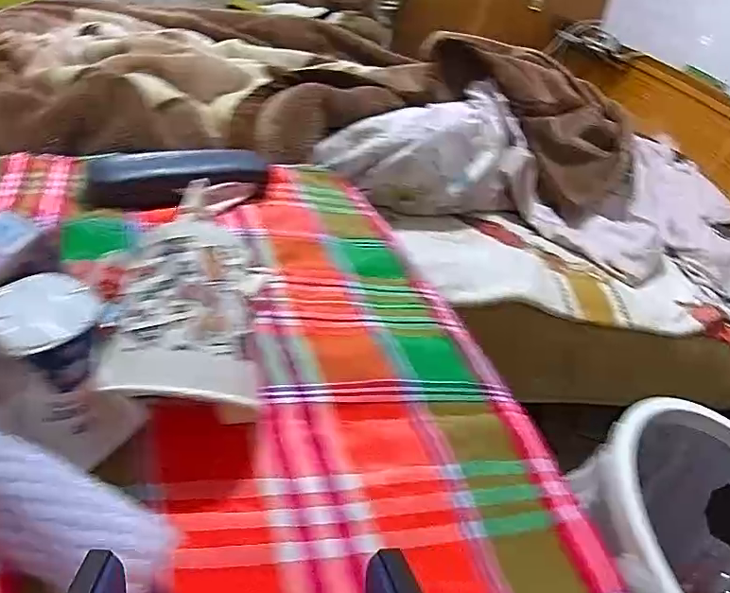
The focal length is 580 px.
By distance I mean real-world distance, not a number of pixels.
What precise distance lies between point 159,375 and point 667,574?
25.0 centimetres

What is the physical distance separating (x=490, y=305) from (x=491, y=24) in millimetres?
1656

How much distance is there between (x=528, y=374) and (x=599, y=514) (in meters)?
0.50

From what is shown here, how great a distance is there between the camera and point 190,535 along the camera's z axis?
190 millimetres

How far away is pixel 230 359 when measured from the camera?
213 mm

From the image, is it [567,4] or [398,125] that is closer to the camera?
[398,125]

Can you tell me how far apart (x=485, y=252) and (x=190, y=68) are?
499mm

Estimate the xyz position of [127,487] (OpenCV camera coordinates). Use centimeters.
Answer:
(-8.9, 7.1, 19.8)

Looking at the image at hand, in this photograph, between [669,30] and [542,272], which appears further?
[669,30]

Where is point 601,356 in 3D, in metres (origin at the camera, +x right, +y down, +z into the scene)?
(0.355, 0.073, 0.815)

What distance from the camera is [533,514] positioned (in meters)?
0.25

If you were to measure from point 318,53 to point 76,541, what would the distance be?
4.762 feet

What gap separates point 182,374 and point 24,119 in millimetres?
461

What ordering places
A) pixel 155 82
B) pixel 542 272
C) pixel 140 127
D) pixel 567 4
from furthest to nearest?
pixel 567 4 > pixel 542 272 > pixel 155 82 > pixel 140 127

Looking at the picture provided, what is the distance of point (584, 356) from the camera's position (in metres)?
0.80

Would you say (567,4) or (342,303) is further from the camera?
(567,4)

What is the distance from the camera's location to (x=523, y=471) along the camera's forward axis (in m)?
0.27

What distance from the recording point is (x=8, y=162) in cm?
40.5

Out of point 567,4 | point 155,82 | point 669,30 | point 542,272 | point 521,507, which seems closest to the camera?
point 521,507

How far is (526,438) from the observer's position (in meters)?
0.30

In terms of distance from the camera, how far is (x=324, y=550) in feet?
0.67

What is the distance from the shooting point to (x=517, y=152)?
3.071 feet

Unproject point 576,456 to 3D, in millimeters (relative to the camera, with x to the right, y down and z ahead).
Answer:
(441, 302, 1103)
